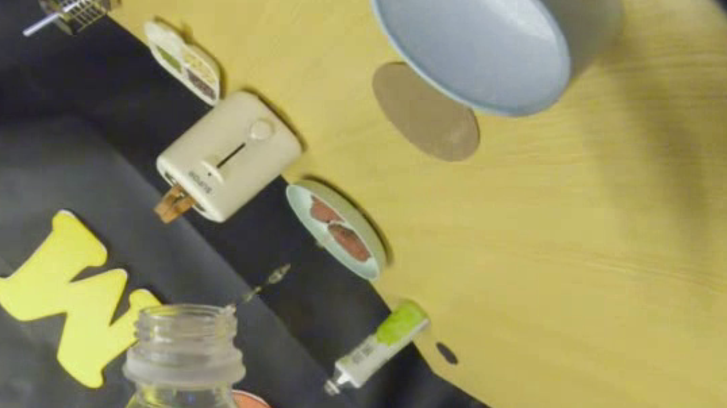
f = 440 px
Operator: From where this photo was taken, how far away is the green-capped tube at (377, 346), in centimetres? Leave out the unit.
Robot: 70.5
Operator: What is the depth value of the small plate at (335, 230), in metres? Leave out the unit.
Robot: 0.722
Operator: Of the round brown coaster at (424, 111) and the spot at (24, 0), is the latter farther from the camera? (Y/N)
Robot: Y
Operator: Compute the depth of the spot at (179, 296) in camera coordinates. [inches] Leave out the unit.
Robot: 30.8
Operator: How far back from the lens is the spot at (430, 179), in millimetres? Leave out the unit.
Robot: 480
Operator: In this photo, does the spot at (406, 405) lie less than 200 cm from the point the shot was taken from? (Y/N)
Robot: Y
